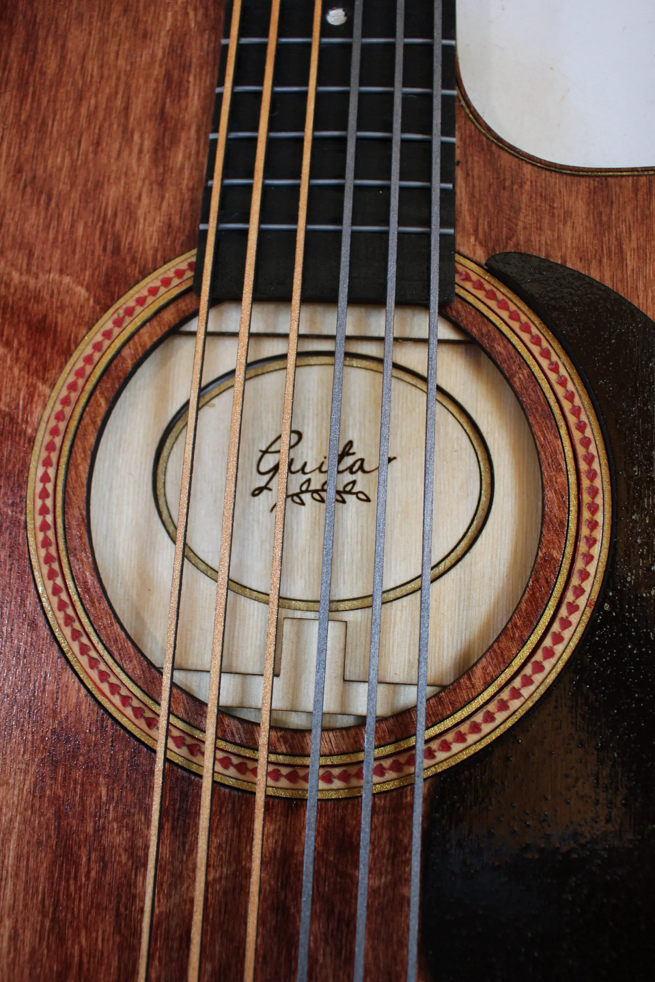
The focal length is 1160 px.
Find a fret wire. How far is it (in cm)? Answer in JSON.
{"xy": [323, 182], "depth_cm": 19.7}
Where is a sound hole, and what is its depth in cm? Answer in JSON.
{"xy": [459, 539], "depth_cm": 19.1}
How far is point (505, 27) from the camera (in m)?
0.22
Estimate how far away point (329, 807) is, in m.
0.18
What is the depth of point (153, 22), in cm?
21.4
